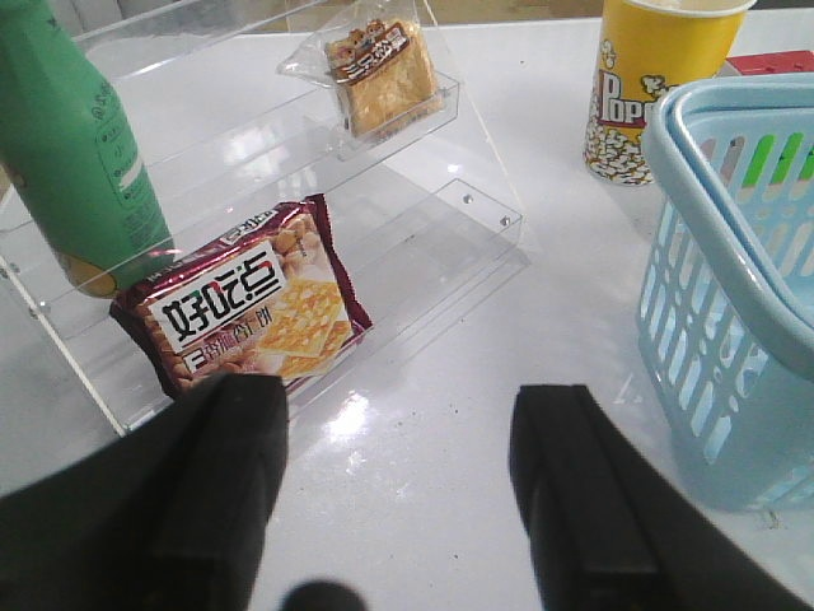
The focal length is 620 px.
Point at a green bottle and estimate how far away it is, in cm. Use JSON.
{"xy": [69, 152], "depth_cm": 31.2}
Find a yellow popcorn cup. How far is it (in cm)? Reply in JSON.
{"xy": [663, 45], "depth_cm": 49.8}
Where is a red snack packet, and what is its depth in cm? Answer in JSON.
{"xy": [261, 302], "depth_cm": 39.2}
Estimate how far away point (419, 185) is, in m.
0.620
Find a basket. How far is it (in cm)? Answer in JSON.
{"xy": [728, 292], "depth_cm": 28.5}
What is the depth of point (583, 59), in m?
0.787
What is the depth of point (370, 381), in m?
0.460
